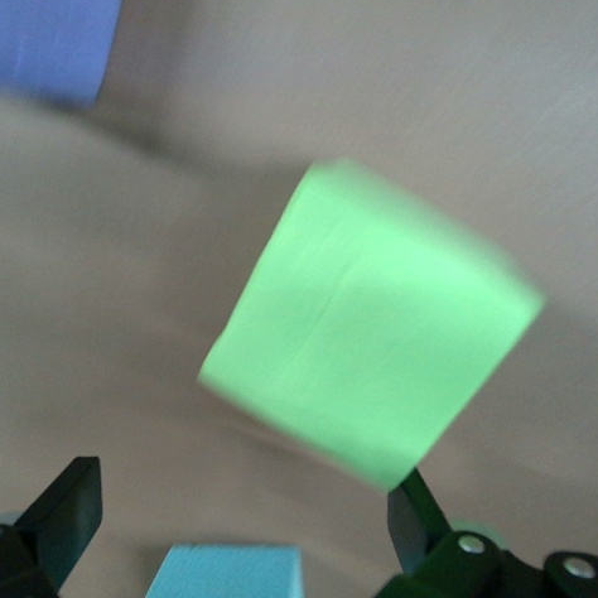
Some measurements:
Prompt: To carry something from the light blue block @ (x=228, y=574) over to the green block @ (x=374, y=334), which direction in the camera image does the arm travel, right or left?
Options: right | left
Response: right

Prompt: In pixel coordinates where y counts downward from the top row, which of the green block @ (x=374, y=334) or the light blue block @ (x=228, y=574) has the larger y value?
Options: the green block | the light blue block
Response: the light blue block

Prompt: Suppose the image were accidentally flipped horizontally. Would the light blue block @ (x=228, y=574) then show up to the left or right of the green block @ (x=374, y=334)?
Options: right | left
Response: right

